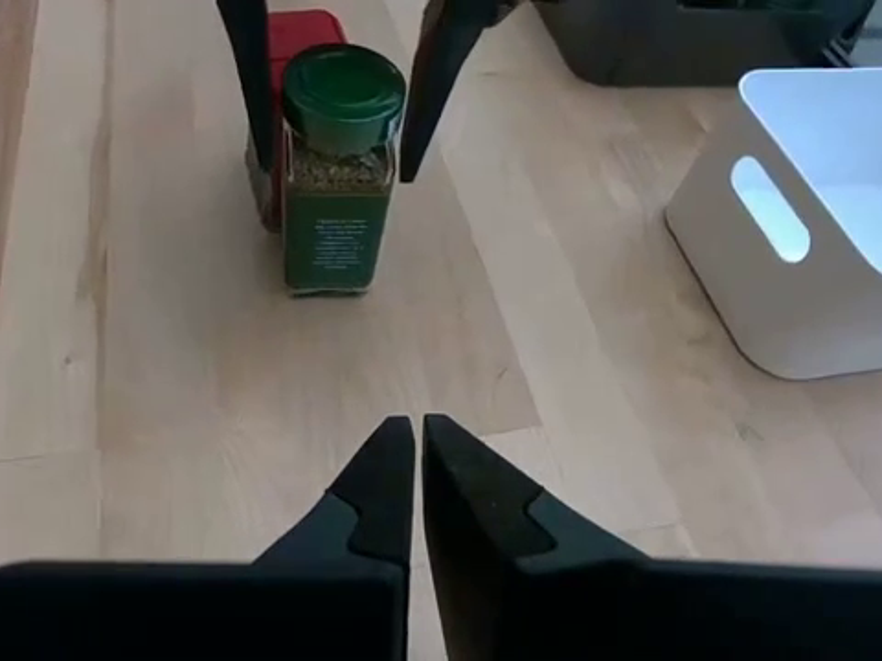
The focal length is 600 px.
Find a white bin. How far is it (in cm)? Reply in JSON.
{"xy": [803, 210], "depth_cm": 25.2}
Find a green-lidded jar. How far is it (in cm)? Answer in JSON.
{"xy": [342, 81], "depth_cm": 21.0}
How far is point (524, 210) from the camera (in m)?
0.338
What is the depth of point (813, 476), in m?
0.270
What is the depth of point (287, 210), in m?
0.243
